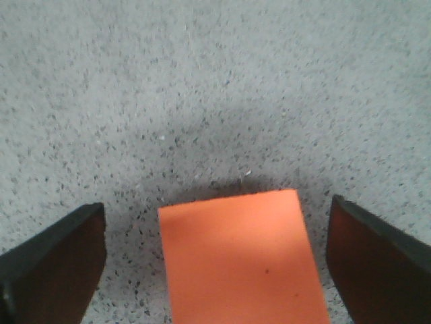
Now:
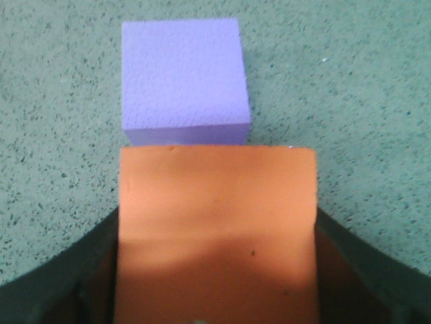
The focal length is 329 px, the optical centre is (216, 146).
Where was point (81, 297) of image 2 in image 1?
on the gripper
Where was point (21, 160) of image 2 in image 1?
out of view
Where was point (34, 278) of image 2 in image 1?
on the gripper
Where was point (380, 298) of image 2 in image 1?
on the gripper
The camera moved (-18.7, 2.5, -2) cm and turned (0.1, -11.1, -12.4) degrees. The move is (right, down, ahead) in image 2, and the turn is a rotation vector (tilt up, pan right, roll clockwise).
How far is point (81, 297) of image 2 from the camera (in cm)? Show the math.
Same point in image 1: it moves with the camera, so can't triangulate
Estimated depth ≈ 7.0 cm
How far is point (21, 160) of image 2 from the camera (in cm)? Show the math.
Same point in image 1: out of view, so can't triangulate
Estimated depth ≈ 20.8 cm
